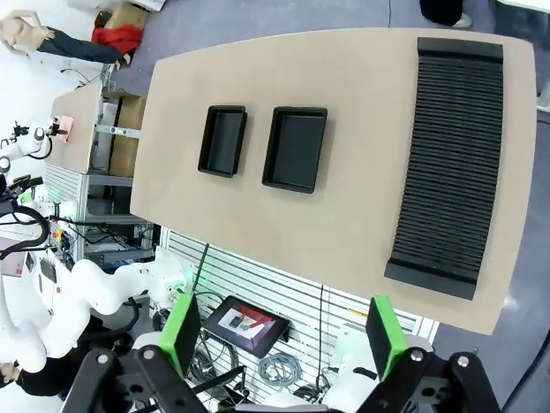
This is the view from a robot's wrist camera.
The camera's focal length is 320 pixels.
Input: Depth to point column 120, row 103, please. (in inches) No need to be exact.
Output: 85 inches
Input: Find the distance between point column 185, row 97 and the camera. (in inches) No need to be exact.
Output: 38 inches
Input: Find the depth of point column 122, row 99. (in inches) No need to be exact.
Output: 84 inches
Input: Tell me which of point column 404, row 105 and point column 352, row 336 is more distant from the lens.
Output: point column 352, row 336
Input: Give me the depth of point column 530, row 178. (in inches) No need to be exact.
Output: 18 inches
